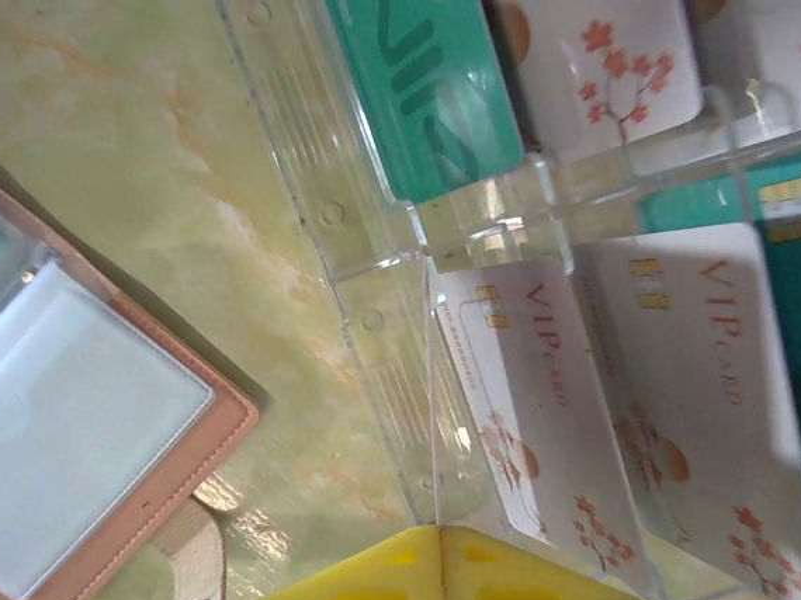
Query: Need to align with the cards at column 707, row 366: what's my horizontal and vertical correction? I need it in metres.
Result: 0.056 metres to the right / 0.019 metres up
Query: Does the ray from the fingers go within 0.05 metres of the teal card? Write 1 for yes and 0 for no.
Result: 0
Query: How far across, left or right, is the holder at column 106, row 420 from the jaws? I need it in metres.
Result: 0.107 metres to the left
Query: Forward distance along the gripper's axis, fingertips to the teal card? I need it in metres.
Result: 0.066 metres
